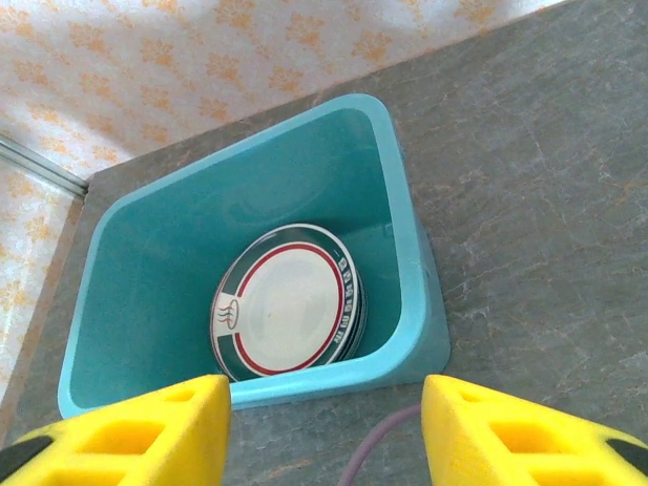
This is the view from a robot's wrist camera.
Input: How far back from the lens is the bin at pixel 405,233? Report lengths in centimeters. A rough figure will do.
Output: About 26 centimetres
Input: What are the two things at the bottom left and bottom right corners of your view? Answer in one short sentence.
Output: They are the yellow fingers of the gripper.
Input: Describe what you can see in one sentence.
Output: A teal plastic bin holding a stack of round plates with dark green rims sits on a dark marbled surface beside a floral-patterned wall, with two yellow gripper fingers in the foreground.
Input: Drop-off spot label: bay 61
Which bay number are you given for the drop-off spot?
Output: Bay 61
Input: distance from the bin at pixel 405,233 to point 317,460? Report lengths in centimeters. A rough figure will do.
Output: About 28 centimetres
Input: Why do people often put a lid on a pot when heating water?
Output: A lid keeps heat in, so the water boils sooner.
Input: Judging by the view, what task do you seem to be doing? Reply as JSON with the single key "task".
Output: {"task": "placing plates into a bin or taking them out of it"}
